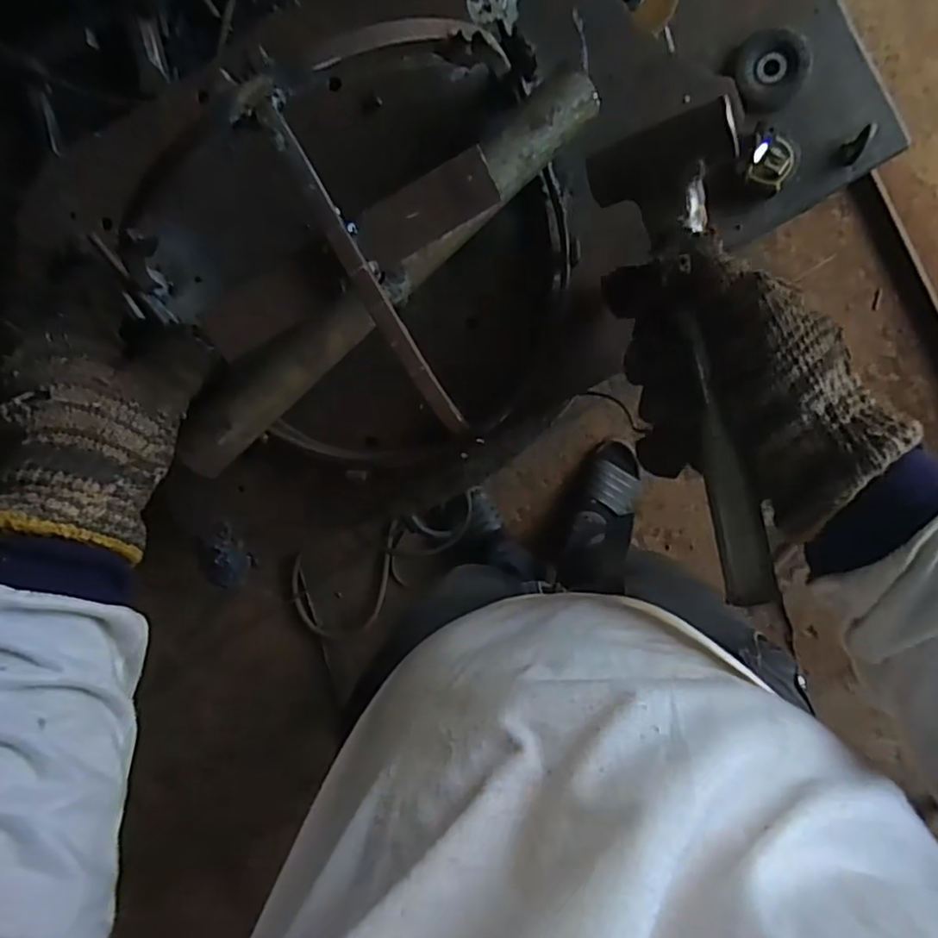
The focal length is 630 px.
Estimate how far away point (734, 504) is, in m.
0.291
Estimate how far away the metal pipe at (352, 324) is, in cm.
33.4
